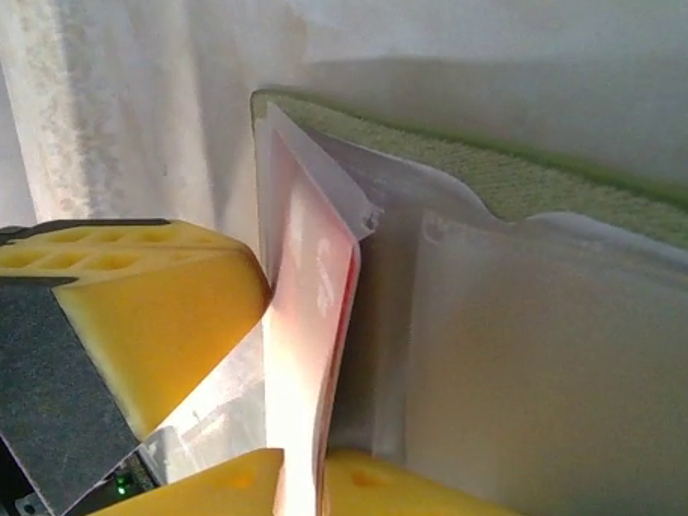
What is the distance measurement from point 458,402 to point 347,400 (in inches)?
1.13

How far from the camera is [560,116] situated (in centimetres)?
7.6

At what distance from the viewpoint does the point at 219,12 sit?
0.464ft

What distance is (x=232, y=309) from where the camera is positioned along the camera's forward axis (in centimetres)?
12.3

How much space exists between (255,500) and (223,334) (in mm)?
53

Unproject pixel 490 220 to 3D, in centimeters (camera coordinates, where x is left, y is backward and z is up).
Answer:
(-2.1, -8.8, 0.5)

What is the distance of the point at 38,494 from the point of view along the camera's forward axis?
0.401ft

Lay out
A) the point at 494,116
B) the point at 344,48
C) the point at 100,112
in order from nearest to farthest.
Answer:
the point at 494,116 → the point at 344,48 → the point at 100,112

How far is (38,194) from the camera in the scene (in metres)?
0.481

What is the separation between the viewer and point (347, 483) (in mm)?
78

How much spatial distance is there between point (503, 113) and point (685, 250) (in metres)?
0.029

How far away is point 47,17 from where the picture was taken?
0.295 metres

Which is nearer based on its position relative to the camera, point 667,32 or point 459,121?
point 667,32

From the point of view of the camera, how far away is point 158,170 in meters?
0.208

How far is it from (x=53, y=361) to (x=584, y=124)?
0.100m

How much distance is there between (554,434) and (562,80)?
0.050 meters

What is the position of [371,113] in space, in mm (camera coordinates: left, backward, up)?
(-5, -106, 26)

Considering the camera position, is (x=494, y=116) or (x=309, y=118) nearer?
(x=494, y=116)

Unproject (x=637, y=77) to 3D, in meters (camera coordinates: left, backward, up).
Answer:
(-0.032, -0.067, 0.020)

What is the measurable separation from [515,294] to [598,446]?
23mm

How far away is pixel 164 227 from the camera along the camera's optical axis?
144 mm

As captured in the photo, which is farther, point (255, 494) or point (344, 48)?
point (344, 48)

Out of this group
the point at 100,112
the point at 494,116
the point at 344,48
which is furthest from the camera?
the point at 100,112
